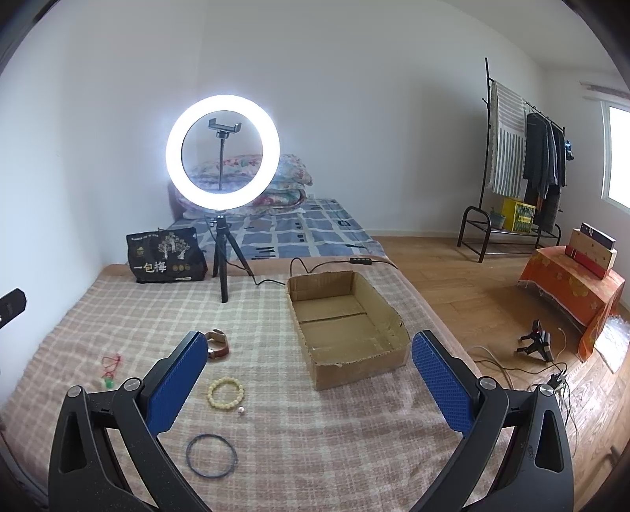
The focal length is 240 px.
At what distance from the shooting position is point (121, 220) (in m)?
0.72

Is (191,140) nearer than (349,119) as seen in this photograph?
Yes

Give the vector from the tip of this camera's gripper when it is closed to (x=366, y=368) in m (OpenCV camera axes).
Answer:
(0.082, 0.122, 0.198)

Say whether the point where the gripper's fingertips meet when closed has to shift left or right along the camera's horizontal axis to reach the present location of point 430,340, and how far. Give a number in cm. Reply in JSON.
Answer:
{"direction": "right", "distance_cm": 5.1}

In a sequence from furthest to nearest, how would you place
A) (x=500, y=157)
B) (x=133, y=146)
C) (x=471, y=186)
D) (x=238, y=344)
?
(x=471, y=186) → (x=500, y=157) → (x=133, y=146) → (x=238, y=344)

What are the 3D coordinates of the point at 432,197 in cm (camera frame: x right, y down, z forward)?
(104.4, -54.6, 182.2)

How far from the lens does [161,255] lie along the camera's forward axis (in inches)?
22.73

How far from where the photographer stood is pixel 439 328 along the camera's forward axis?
1.431 feet

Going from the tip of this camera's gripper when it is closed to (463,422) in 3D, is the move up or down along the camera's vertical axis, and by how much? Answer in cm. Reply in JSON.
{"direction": "down", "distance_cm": 1.7}

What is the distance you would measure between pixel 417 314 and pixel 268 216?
0.97m

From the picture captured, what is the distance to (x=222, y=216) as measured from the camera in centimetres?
54.0

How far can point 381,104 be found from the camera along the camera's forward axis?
4.806 feet

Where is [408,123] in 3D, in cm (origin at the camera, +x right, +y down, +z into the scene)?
(75.5, -106.1, 153.9)

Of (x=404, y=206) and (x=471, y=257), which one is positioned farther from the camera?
(x=404, y=206)

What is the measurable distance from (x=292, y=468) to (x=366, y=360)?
18.2 cm

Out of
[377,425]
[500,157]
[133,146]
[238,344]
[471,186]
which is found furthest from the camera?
[471,186]

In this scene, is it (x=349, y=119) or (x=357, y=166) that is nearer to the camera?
(x=349, y=119)

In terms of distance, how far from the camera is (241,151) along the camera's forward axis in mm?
1523

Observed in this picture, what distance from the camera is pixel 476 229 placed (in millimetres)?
1906

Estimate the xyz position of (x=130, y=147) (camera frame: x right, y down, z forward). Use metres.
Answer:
(-0.729, -0.465, 0.702)

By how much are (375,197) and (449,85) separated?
1.25 meters

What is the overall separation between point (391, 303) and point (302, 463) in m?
0.40

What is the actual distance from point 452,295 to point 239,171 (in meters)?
1.29

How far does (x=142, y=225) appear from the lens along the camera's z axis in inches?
34.76

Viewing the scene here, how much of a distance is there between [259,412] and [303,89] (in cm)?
179.6

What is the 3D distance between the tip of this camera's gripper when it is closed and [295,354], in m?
0.30

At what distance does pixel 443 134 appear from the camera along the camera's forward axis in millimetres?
1577
